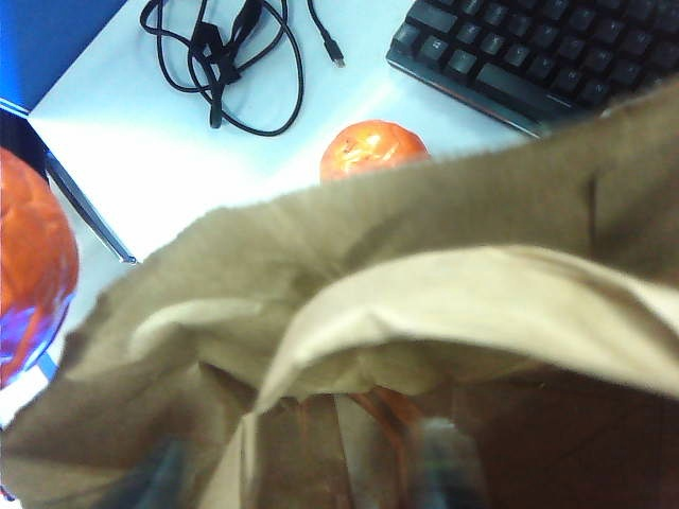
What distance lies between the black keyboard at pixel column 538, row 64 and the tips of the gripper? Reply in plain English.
The gap between the jaw tips and the black keyboard at pixel column 538, row 64 is about 32.1cm.

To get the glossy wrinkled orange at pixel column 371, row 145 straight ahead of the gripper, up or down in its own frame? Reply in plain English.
To aim directly at the glossy wrinkled orange at pixel column 371, row 145, the end effector must shift, in its own frame, down.

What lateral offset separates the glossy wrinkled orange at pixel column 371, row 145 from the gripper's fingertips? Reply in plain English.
The lateral shift required before the jaws line up with the glossy wrinkled orange at pixel column 371, row 145 is 2.1cm to the right.

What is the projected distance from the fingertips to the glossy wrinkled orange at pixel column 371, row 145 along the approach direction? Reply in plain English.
Depth-wise, along the approach, the glossy wrinkled orange at pixel column 371, row 145 lies in front of the fingers by 24.6cm.

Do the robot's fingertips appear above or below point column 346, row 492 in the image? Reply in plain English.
In the image, the robot's fingertips are above point column 346, row 492.

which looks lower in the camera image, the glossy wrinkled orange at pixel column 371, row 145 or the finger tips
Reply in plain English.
The finger tips are lower in the camera image.

